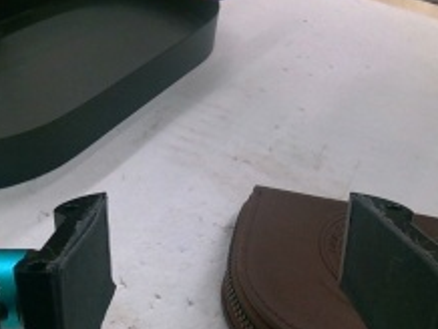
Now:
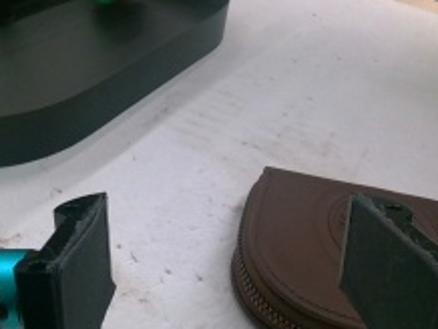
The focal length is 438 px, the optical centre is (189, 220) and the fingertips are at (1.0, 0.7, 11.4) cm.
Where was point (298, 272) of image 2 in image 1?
[288, 297]
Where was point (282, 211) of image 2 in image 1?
[271, 231]
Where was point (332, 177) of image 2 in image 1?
[323, 194]
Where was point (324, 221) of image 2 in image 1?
[315, 242]
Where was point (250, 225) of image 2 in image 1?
[240, 246]
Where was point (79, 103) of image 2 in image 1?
[67, 121]
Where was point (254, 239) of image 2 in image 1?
[243, 261]
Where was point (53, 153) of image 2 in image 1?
[41, 174]
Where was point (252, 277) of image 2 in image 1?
[241, 302]
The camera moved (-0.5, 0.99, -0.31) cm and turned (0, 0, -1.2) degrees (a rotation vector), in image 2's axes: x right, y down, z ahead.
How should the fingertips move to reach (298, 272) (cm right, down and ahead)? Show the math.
In image 1: (288, 297)
Lens distortion: small
With the camera's turn undone = (288, 297) rotated by (0, 0, 1.2) degrees = (286, 299)
Parallax in y = 299 - 272 = 27 px
Pixels from centre = 299 - 220 = 79 px
Depth = (focal length * move down - pixels from centre * move ahead) / parallax = (438 * 0.99 - 79 * (-0.31)) / 27 = (433.62 - (-24.49)) / 27 = 458.11 / 27 = 17.0 cm
Right of the camera = (x - centre x) * depth / focal length = (298 - 189) * 17.0 / 438 = 4.2 cm
Down from the camera = (y - centre y) * depth / focal length = (272 - 220) * 17.0 / 438 = 2.0 cm
From the fingertips = (right, down, depth) - fingertips = (4.2, 2.0, 17.0) - (1.0, 0.7, 11.4) = (3.2, 1.3, 5.6) cm
If I closed now, would that point be between the fingertips? no
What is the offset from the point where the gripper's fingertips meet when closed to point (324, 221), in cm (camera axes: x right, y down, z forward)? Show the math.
In image 1: (315, 242)
Lens distortion: small
With the camera's turn undone = (315, 242) rotated by (0, 0, 1.2) degrees = (315, 245)
Parallax in y = 245 - 221 = 24 px
Pixels from centre = 245 - 220 = 25 px
Depth = (focal length * move down - pixels from centre * move ahead) / parallax = (438 * 0.99 - 25 * (-0.31)) / 24 = (433.62 - (-7.75)) / 24 = 441.37 / 24 = 18.4 cm
Right of the camera = (x - centre x) * depth / focal length = (324 - 189) * 18.4 / 438 = 5.7 cm
Down from the camera = (y - centre y) * depth / focal length = (221 - 220) * 18.4 / 438 = 0.0 cm
From the fingertips = (right, down, depth) - fingertips = (5.7, 0.0, 18.4) - (1.0, 0.7, 11.4) = (4.7, -0.7, 7.0) cm
If I closed now, would that point be between the fingertips? no
